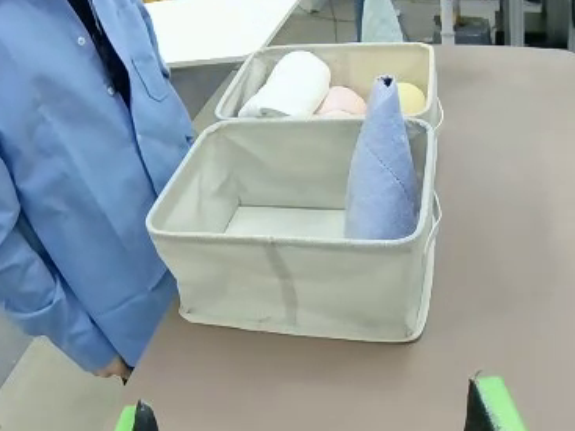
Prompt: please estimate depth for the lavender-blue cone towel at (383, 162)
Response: 590 millimeters.

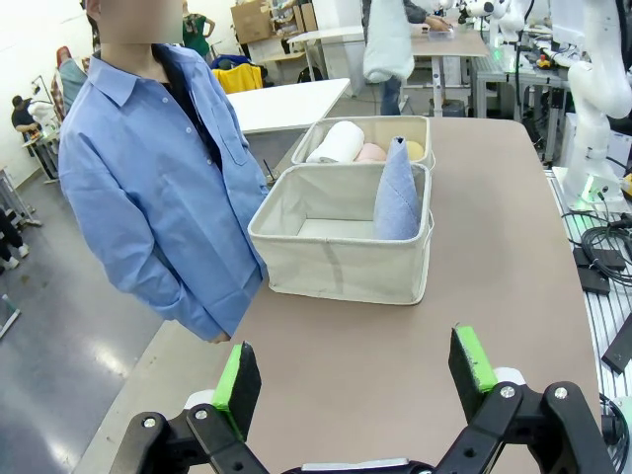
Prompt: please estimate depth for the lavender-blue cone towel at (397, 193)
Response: 578 millimeters.

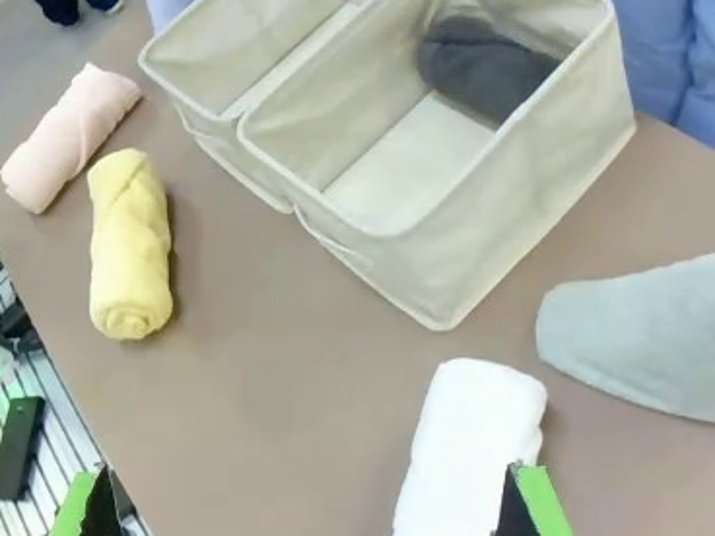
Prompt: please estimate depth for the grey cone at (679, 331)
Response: 403 millimeters.

